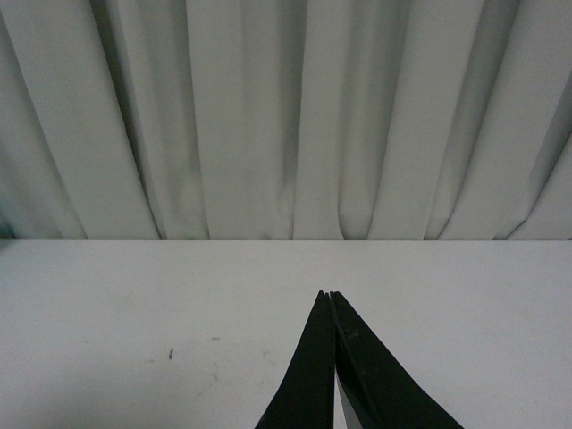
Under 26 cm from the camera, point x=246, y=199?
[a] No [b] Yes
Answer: a
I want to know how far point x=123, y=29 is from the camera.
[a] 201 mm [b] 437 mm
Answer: b
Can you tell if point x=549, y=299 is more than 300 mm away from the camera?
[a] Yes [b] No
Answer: a
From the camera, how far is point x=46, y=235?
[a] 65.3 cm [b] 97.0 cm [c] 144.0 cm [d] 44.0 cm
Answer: a
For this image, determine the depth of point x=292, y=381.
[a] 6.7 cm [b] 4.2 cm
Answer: a
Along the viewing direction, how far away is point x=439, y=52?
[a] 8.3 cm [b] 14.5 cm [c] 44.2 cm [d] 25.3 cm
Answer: c
